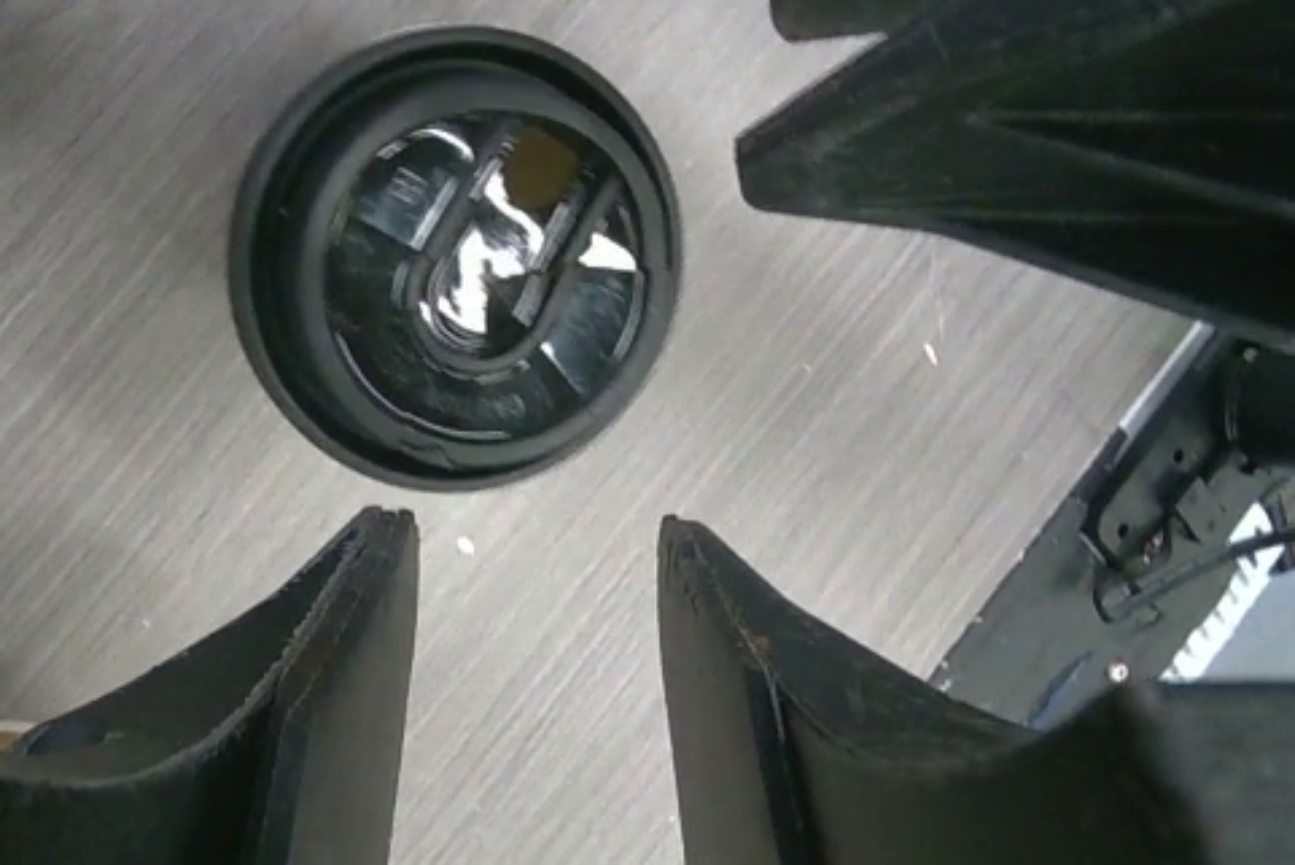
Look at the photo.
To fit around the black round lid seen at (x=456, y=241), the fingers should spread 8.2 cm.
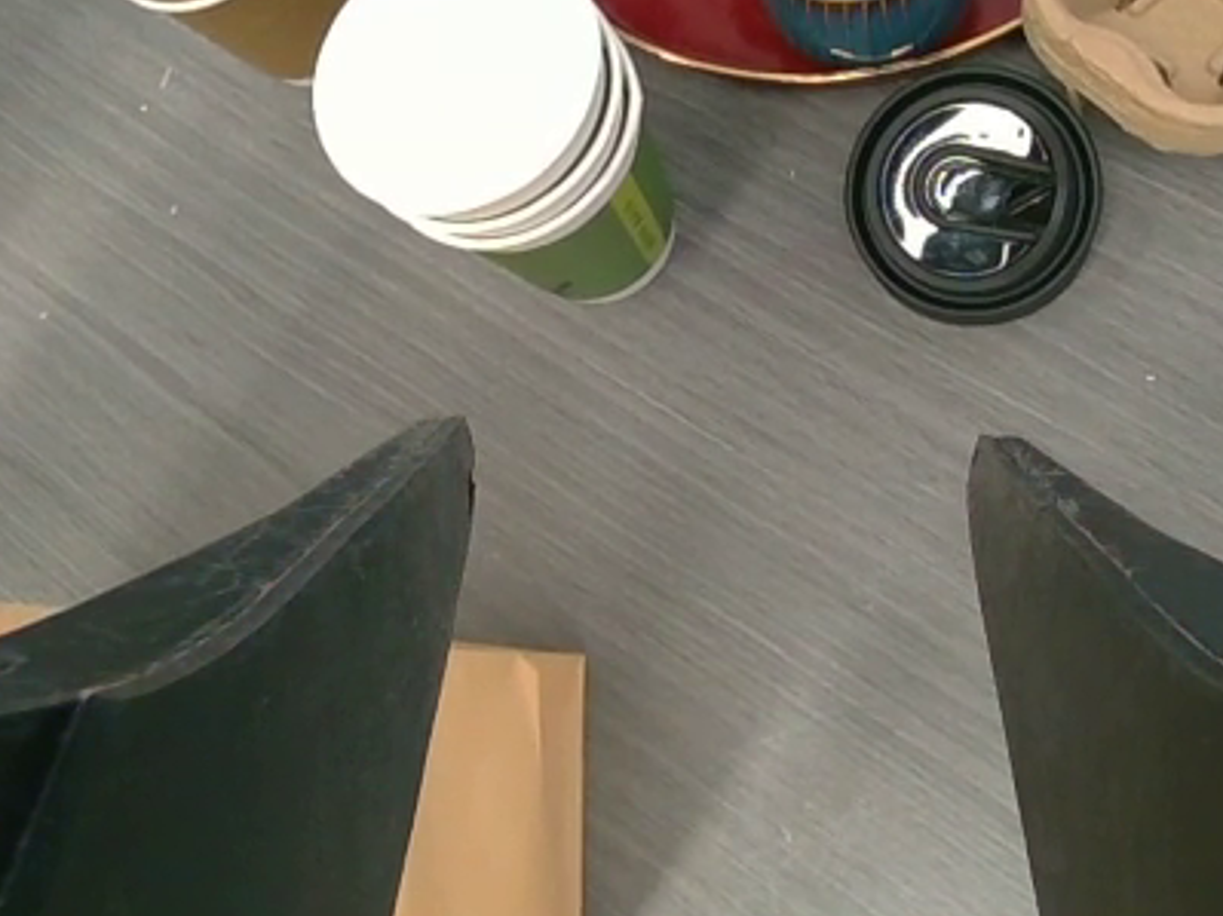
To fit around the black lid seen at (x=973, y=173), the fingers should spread 8.6 cm.
